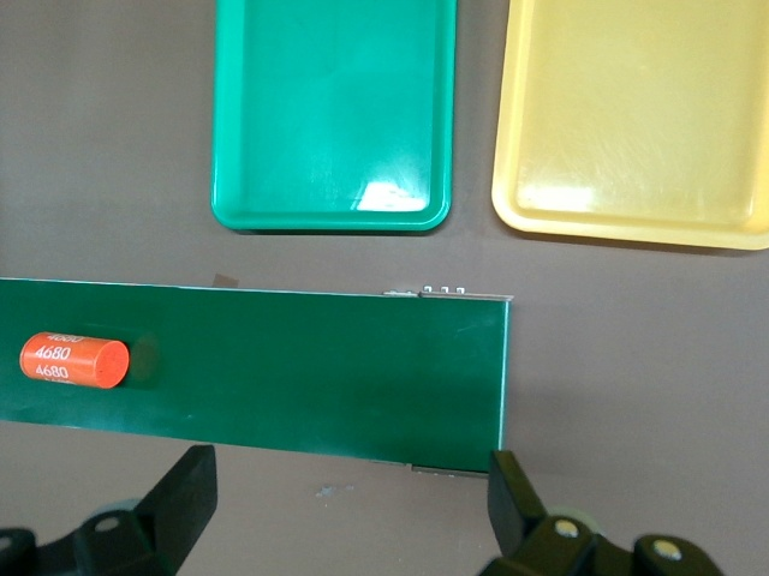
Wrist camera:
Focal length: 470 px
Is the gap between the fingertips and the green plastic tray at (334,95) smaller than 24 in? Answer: Yes
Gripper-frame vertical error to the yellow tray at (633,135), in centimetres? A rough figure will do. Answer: 18 cm up
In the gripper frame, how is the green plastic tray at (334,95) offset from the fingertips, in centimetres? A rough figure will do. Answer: 4 cm to the left; 23 cm up; 36 cm forward
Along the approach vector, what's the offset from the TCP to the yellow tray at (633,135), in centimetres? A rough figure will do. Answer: Roughly 30 cm
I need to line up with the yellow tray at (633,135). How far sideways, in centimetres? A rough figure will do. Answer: 25 cm to the right
